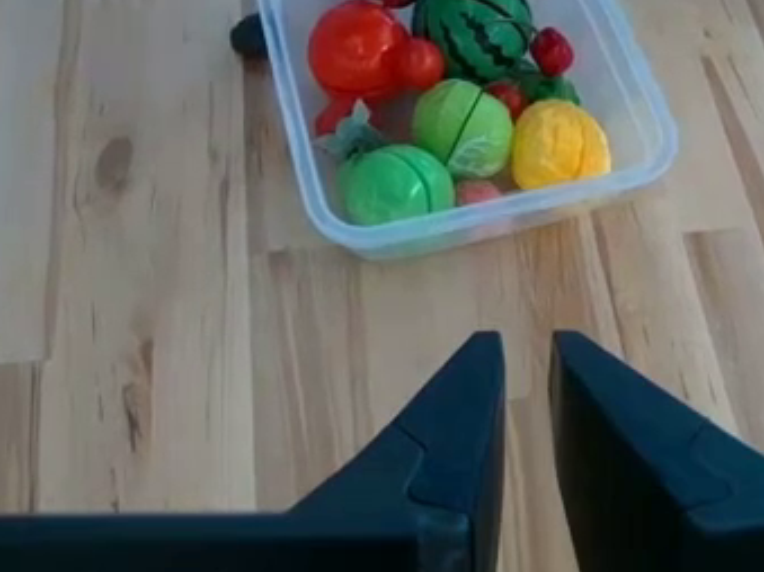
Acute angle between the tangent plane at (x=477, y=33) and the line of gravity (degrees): 57
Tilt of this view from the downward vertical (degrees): 22
